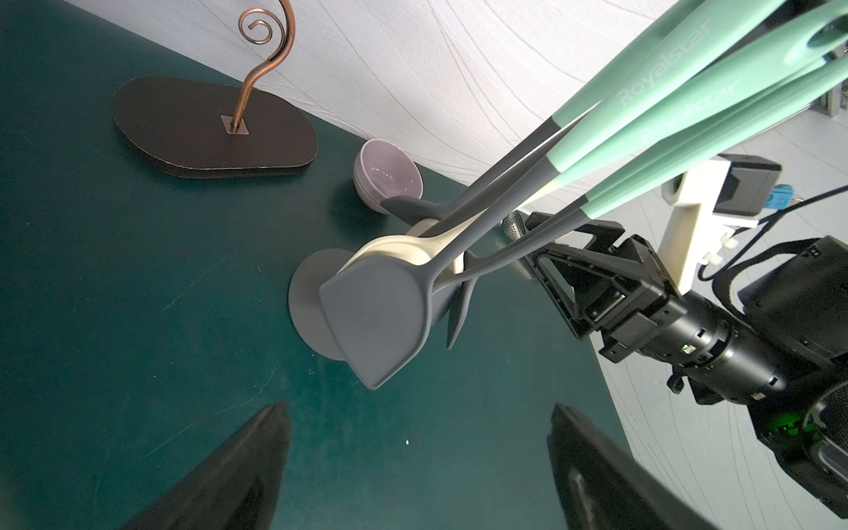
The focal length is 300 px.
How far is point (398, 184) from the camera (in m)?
0.493
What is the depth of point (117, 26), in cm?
34.8
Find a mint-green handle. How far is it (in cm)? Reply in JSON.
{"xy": [720, 23], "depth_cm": 9.5}
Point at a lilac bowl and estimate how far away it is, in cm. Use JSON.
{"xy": [387, 175], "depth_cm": 49.2}
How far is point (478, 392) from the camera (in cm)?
46.0
